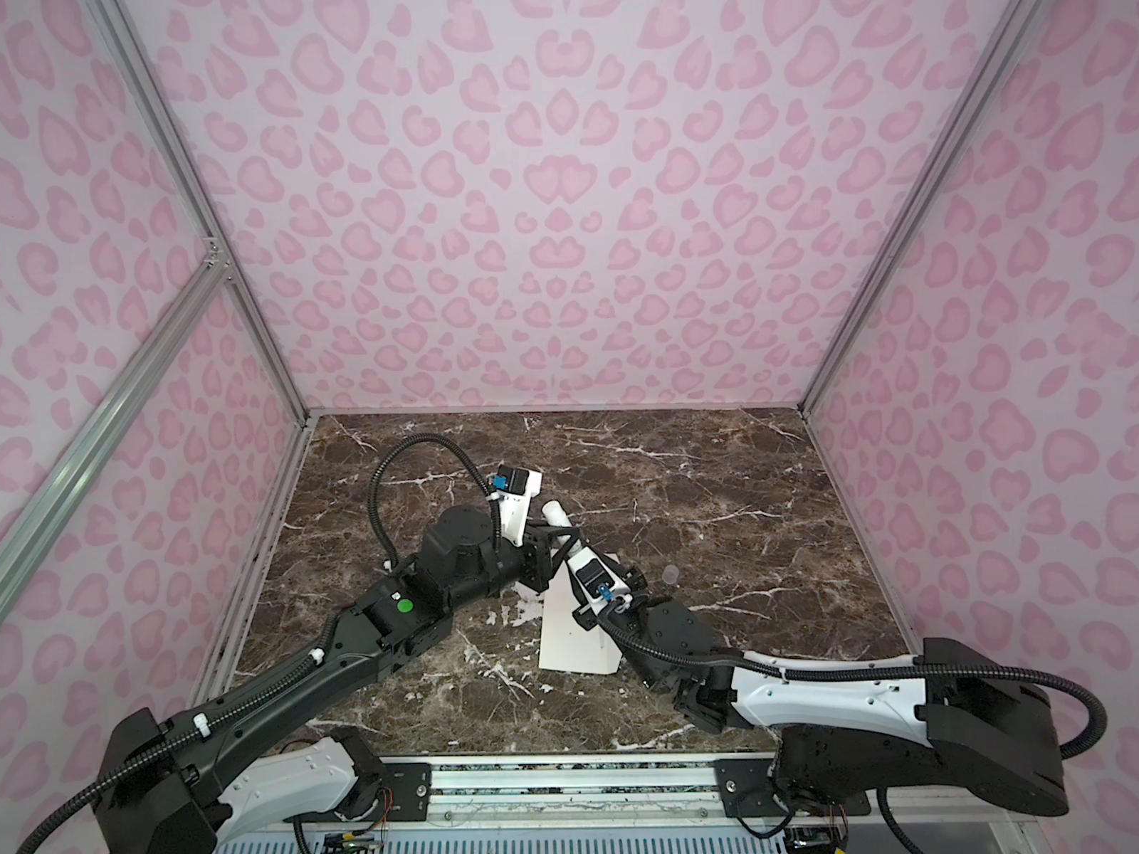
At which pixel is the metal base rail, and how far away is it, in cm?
(669, 791), 75.8 cm
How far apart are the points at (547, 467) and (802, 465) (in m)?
0.54
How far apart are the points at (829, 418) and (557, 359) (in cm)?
63.8
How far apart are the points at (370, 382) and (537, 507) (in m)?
0.49
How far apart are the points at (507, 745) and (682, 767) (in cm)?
25.9
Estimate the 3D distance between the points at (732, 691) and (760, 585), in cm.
43.2
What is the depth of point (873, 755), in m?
0.55
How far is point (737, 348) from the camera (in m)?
1.15
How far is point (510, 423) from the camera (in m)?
1.22
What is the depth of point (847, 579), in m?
0.96
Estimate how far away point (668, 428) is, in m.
1.20
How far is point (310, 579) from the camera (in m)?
0.97
